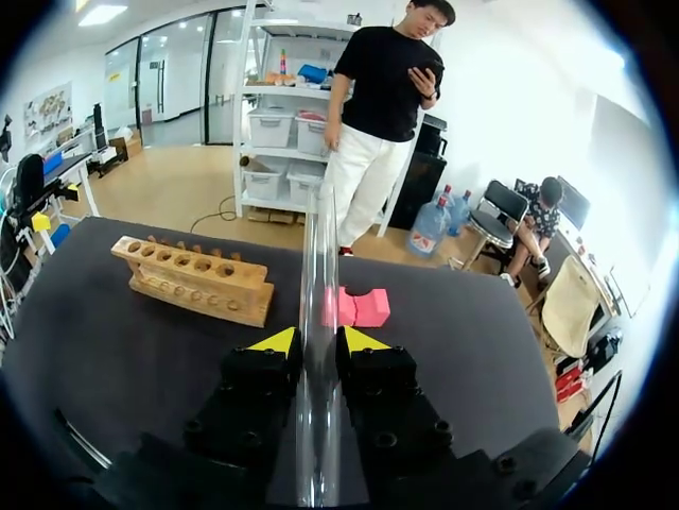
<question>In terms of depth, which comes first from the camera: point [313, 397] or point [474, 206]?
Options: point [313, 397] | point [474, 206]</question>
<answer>point [313, 397]</answer>
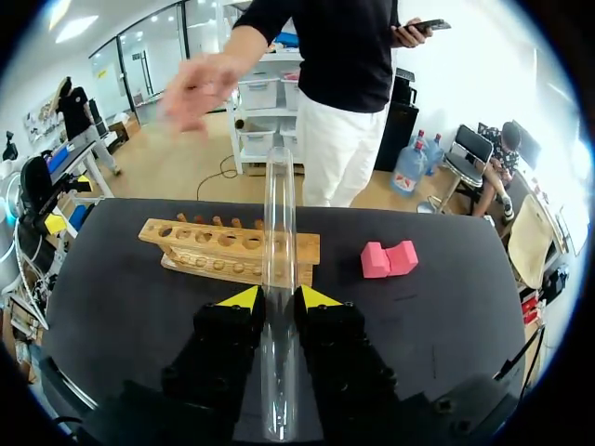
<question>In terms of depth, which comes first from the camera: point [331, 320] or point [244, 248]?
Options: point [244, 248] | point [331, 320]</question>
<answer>point [331, 320]</answer>
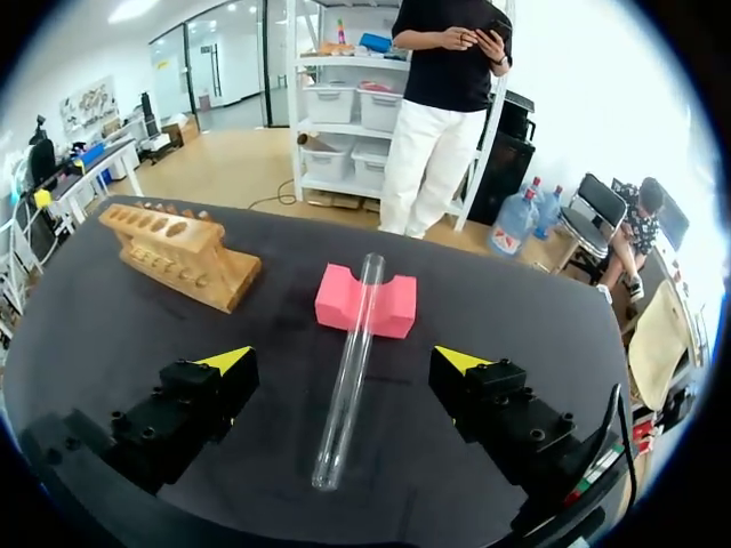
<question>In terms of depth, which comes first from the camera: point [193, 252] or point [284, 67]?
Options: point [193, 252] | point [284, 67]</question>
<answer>point [193, 252]</answer>
